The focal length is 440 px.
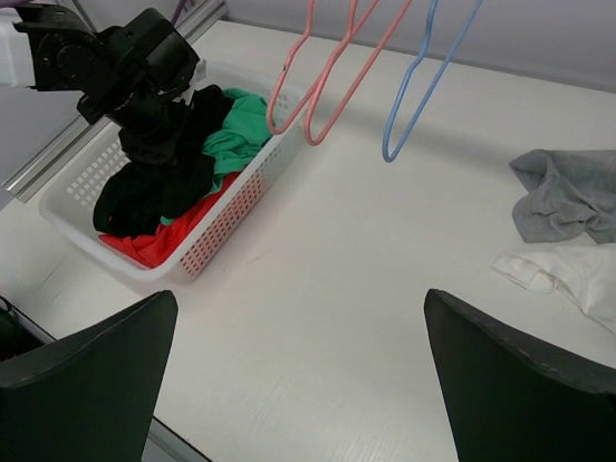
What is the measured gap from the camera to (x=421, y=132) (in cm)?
67.5

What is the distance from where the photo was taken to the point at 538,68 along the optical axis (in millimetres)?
709

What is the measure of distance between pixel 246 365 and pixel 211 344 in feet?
0.187

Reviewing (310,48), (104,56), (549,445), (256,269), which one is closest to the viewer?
(549,445)

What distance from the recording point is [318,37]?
2.927ft

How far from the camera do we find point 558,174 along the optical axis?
21.68 inches

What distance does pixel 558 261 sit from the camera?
1.673ft

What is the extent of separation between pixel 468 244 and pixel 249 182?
0.294 m

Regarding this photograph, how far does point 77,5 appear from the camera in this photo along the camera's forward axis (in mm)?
733

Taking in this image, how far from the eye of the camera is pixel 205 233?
0.548 metres

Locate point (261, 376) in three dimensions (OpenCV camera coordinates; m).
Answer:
(-0.055, 0.173, 0.509)

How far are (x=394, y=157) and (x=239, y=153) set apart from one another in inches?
8.92

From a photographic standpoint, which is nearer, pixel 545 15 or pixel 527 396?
pixel 527 396

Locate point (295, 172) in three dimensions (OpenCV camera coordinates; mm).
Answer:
(-20, -90, 680)

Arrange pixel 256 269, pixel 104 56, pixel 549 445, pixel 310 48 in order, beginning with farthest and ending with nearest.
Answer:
1. pixel 310 48
2. pixel 256 269
3. pixel 104 56
4. pixel 549 445

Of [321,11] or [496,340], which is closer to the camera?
[496,340]

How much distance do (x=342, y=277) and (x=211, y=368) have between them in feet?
0.653

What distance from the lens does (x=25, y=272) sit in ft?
2.214

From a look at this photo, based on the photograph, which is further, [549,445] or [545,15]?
[545,15]

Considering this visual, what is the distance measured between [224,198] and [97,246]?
0.555 ft

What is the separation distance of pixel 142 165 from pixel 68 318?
0.255 metres

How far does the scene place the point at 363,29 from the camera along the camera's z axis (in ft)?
2.716

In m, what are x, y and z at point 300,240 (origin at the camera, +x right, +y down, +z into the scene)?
(-0.010, 0.013, 0.606)
